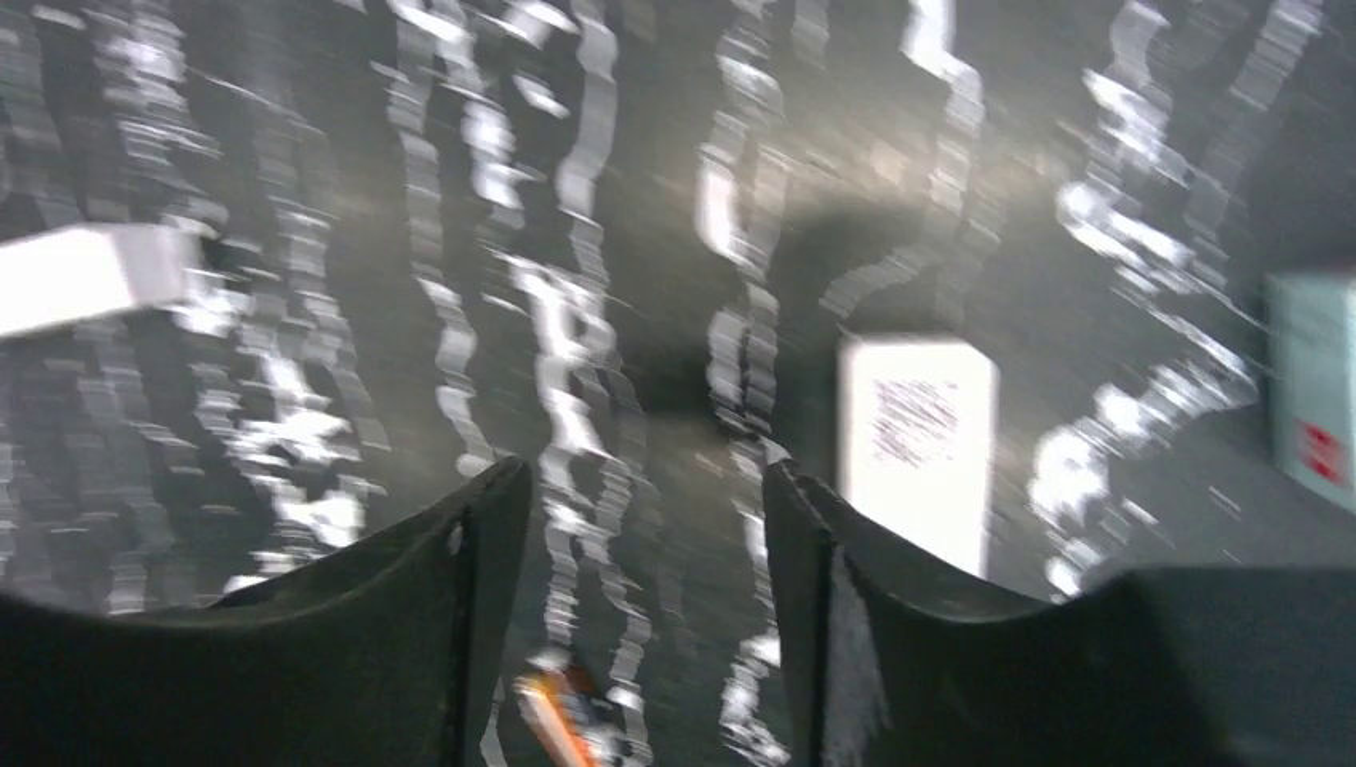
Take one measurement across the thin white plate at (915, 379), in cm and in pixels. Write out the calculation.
Real size ≈ 4.0 cm
Edges: (838, 452), (991, 458)
Size in the image = √((991 - 838)² + (458 - 452)²) = 153 px
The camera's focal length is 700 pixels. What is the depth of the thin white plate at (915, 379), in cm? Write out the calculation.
Distance from the camera = focal length · real size / size in the image = 700 · 4.0 / 153 = 18.3 cm
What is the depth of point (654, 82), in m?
0.196
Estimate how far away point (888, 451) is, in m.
0.188
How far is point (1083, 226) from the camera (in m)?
0.185
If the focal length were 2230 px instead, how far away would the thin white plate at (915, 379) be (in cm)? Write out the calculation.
Distance from the camera = focal length · real size / size in the image = 2230 · 4.0 / 153 = 58.3 cm
